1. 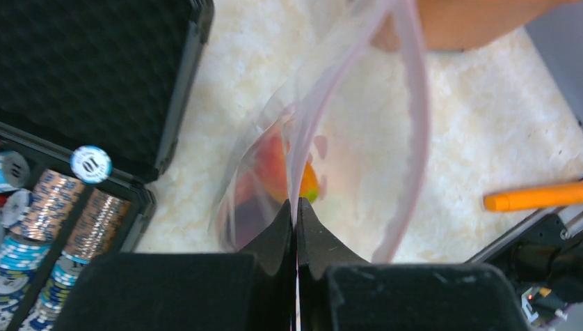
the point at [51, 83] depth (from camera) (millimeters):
312
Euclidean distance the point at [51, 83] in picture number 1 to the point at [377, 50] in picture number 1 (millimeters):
413
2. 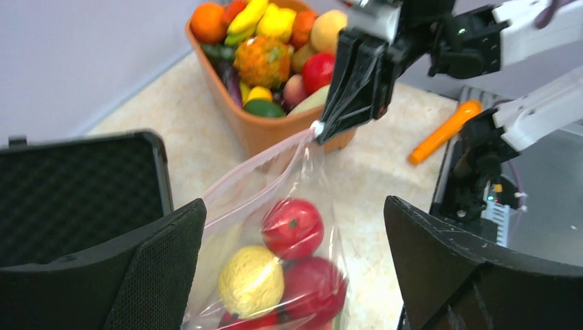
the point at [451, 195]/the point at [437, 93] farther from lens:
point at [437, 93]
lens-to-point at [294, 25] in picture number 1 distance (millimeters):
452
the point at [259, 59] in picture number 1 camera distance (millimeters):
435
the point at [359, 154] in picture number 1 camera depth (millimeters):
438
